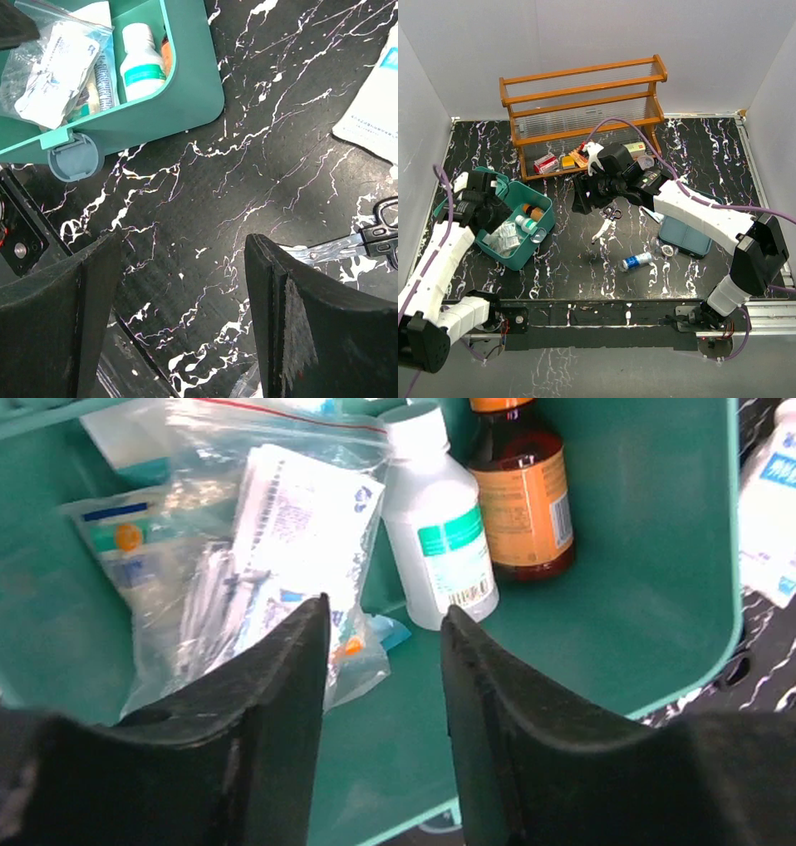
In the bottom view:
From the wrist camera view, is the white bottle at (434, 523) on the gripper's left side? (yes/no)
No

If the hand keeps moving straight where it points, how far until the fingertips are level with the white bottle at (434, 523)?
About 77 millimetres

